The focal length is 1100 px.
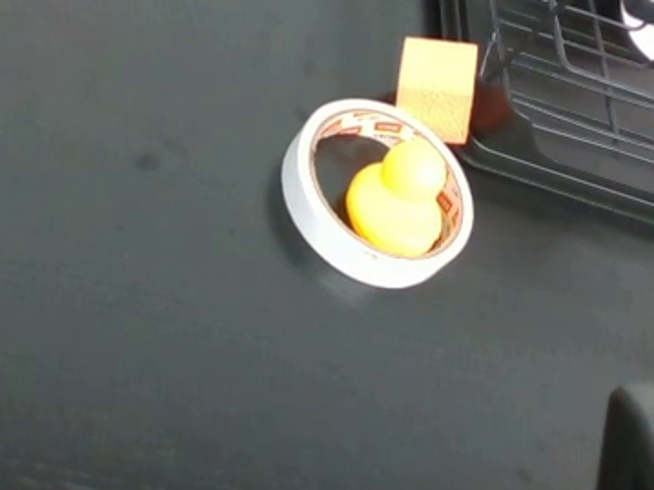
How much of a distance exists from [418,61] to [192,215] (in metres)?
0.156

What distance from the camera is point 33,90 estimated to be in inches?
18.87

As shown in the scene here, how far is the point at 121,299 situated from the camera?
44.6cm

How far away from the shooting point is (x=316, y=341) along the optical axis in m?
0.480

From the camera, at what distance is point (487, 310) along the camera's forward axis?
53.6cm

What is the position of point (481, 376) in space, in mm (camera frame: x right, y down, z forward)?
(70, 60, 512)

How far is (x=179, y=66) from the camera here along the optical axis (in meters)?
0.527

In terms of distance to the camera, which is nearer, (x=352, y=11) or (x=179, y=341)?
(x=179, y=341)

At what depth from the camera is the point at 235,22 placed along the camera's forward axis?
1.842ft

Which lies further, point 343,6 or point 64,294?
point 343,6

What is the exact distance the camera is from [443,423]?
48.9 cm

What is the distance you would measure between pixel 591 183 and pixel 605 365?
10.4cm

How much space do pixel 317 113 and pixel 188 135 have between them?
65 millimetres

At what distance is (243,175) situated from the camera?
509 millimetres

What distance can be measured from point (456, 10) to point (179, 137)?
20.8cm

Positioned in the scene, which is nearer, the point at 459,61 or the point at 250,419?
the point at 250,419

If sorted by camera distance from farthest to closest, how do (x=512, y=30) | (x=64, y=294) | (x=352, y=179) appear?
(x=512, y=30) > (x=352, y=179) > (x=64, y=294)

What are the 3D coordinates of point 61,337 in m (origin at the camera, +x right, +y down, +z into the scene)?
(-0.103, 0.036, 0.424)

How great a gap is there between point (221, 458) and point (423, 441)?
0.095 m

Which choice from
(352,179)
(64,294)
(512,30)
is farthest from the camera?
(512,30)

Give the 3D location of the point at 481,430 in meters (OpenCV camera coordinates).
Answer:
(0.068, 0.082, 0.496)

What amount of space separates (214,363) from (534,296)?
0.603 feet

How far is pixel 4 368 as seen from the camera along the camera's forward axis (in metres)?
0.407
